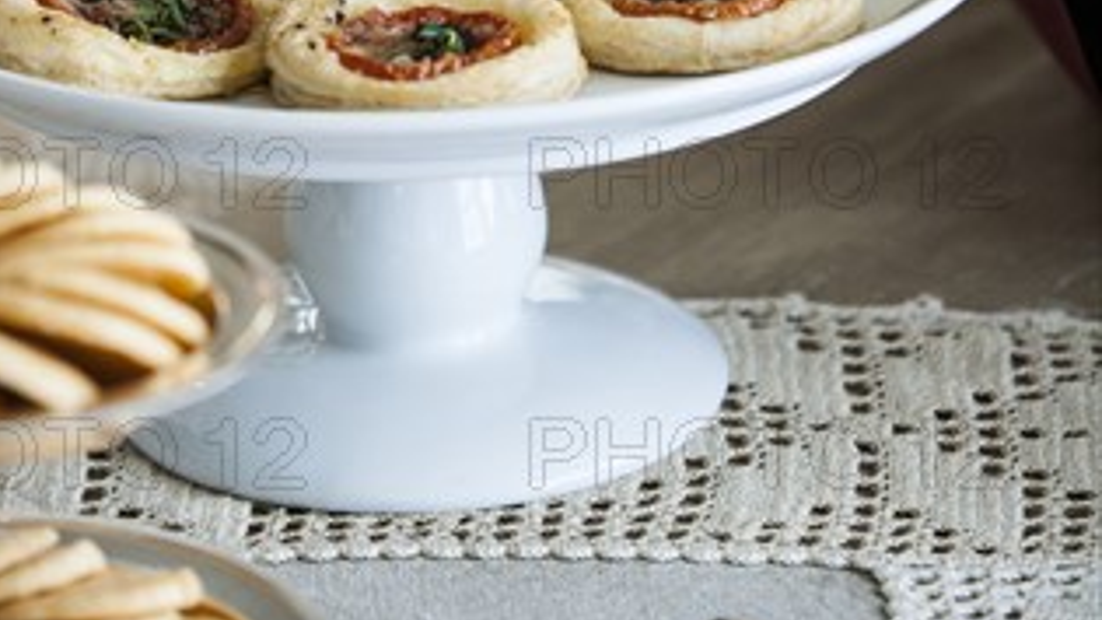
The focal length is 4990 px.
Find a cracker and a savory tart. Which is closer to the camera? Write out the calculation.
Cracker: pixel (113, 260), depth ≈ 101.3 cm
Savory tart: pixel (421, 40), depth ≈ 124.1 cm
Comparison: 101.3 < 124.1
Closer: cracker
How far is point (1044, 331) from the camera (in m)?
1.357
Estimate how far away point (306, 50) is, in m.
1.220
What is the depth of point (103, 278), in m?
1.005
